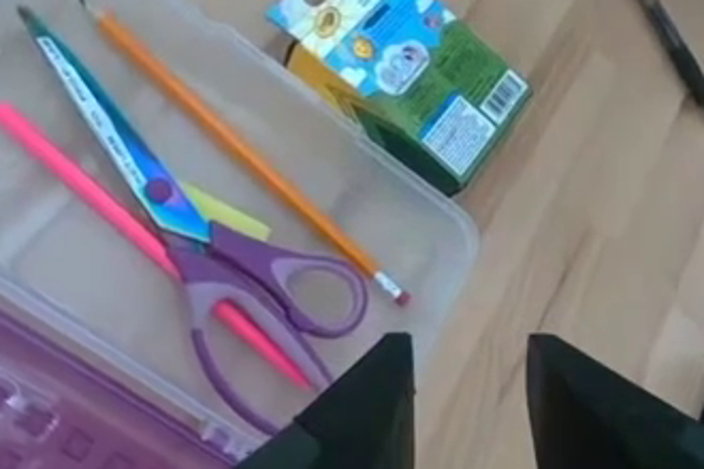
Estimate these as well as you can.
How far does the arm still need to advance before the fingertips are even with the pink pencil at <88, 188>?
Estimated 16.2 centimeters.
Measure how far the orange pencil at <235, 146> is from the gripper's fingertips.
Estimated at 21.3 centimeters.
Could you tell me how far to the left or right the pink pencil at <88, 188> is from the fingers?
13.6 centimeters to the left, more or less.
